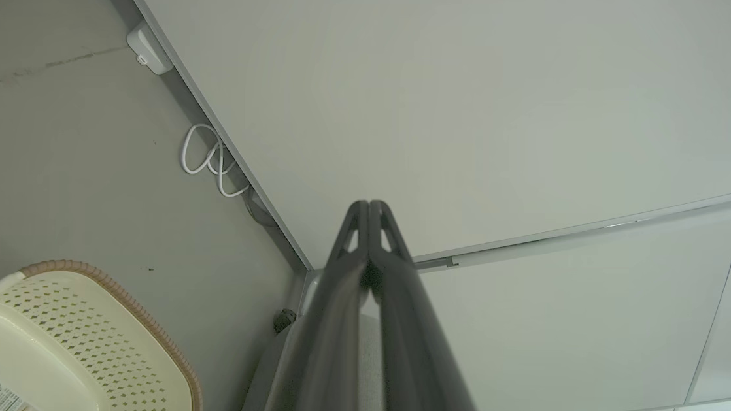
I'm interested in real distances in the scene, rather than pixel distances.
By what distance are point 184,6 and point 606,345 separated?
153.4 centimetres

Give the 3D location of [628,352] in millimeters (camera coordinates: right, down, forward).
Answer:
(923, 519, 1073)

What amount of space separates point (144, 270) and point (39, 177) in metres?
0.210

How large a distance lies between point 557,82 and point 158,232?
823 millimetres

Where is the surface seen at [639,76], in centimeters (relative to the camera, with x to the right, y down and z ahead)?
(53.8, -25.2, 57.2)

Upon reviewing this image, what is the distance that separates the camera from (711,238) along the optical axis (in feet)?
2.488

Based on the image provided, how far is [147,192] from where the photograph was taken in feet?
1.984

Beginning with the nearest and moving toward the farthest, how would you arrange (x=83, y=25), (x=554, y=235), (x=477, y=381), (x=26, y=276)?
(x=26, y=276) < (x=83, y=25) < (x=554, y=235) < (x=477, y=381)

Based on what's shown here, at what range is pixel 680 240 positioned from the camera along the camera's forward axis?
77.4 cm

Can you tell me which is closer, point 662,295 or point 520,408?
point 662,295

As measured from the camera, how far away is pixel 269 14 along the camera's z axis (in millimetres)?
576

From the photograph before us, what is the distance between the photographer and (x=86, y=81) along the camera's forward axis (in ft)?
1.742

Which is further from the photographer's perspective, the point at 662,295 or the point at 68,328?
the point at 662,295

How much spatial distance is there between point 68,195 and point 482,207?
81.1 cm

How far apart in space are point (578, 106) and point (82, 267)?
833mm

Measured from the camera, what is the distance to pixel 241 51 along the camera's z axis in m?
0.620

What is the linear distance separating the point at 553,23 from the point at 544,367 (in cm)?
119.3

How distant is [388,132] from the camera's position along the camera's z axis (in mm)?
697

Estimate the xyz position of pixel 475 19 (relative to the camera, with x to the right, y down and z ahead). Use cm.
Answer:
(19.9, -33.8, 54.6)

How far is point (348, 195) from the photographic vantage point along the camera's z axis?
81.1 centimetres

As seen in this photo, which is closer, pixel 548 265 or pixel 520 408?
pixel 548 265

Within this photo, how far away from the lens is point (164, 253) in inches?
24.15

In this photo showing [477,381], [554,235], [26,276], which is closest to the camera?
[26,276]
